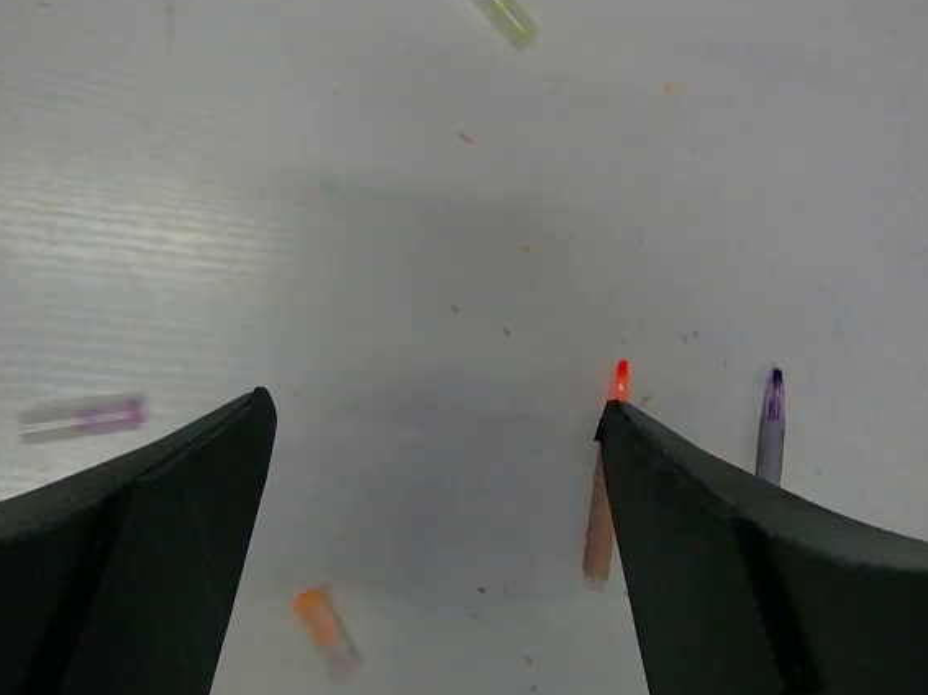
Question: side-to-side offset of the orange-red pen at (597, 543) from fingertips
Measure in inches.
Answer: Right: 2.7 in

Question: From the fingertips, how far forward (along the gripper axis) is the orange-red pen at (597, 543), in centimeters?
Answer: 3.7 cm

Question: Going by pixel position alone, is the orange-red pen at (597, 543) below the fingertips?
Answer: Yes

